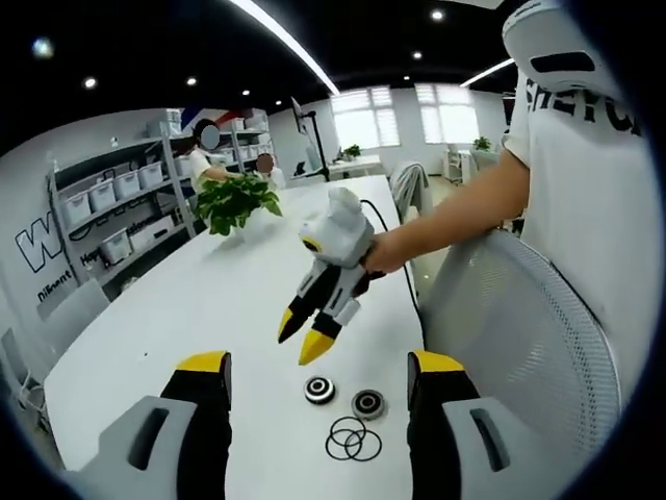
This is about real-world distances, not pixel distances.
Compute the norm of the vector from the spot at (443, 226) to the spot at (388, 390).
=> 9.4 inches.
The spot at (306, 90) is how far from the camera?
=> 171.9 inches.
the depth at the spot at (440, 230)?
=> 11.0 inches.
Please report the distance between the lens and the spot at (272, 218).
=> 45.7 inches.
